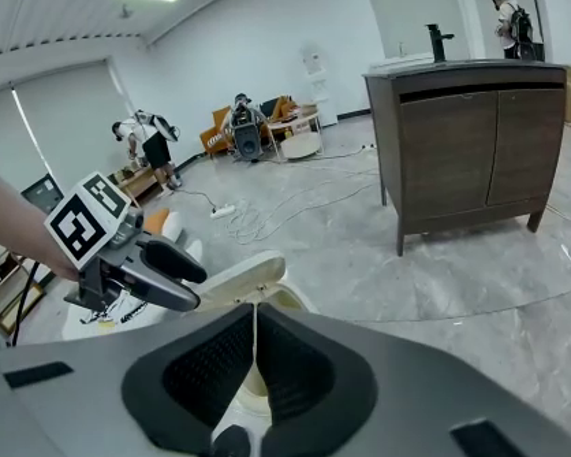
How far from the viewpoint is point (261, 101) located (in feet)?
10.613

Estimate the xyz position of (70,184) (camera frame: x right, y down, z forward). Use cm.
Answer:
(-309.2, -56.8, 202.2)

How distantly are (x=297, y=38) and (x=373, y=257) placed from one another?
11.163 ft

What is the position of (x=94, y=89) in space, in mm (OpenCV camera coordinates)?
(-3112, -2250, 2106)

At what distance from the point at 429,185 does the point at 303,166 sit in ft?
4.861

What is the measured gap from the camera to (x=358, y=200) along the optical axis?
4.440 ft

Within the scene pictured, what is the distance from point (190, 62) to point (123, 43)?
1390 mm

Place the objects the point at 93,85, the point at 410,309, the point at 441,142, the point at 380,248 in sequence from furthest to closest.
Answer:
the point at 93,85 → the point at 380,248 → the point at 410,309 → the point at 441,142

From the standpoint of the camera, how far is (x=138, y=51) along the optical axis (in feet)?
8.249

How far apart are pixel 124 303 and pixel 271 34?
3858 millimetres

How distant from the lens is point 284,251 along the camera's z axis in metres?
1.179

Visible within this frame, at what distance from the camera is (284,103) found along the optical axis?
2888 mm

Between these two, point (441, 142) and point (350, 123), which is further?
point (350, 123)

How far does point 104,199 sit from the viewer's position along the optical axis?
0.552 ft

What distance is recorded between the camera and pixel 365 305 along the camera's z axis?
802mm

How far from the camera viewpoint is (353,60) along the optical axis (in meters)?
2.552

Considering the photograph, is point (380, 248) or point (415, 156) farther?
point (380, 248)

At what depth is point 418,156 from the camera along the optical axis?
24.81 inches

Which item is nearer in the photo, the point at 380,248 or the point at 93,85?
the point at 380,248

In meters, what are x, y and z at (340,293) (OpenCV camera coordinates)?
(0.239, 0.279, 0.879)

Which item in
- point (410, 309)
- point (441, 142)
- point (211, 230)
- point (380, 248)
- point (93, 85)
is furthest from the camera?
point (93, 85)

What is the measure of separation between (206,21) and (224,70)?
3.214ft

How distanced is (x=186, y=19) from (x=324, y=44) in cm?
254.5
